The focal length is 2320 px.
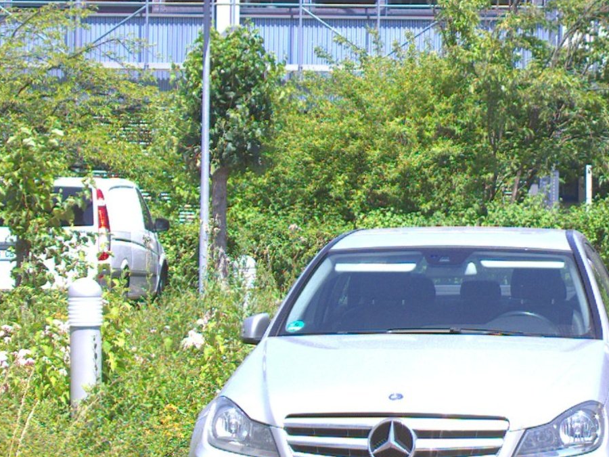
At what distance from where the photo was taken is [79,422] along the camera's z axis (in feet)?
35.2

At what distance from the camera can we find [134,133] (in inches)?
1497

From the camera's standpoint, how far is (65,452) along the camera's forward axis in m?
9.80

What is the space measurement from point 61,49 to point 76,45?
5.09ft

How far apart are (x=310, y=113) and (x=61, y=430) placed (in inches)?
1041

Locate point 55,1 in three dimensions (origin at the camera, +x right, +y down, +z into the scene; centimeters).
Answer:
(-487, -440, 4559)

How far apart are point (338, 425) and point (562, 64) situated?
95.8ft

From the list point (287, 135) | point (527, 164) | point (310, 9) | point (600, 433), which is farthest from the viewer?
point (310, 9)

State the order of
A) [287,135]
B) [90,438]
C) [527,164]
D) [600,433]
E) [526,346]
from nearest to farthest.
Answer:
[600,433] → [526,346] → [90,438] → [287,135] → [527,164]

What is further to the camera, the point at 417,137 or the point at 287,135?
the point at 417,137

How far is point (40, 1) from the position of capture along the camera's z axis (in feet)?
149

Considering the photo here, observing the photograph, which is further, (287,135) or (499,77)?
(499,77)

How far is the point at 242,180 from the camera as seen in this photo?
31.4 m

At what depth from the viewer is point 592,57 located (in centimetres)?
3697

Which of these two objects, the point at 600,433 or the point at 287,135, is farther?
the point at 287,135

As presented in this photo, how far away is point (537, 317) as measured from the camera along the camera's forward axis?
11.1 m

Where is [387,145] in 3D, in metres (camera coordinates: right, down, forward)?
(1.24, -1.24, 34.71)

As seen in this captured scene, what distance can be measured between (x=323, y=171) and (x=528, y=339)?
25497 millimetres

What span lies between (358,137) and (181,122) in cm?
297

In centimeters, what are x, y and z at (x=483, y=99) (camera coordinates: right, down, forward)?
(275, -197, 3564)

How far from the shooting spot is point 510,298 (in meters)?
12.3

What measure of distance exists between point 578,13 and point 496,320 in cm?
2609

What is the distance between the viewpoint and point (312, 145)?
36.5 metres
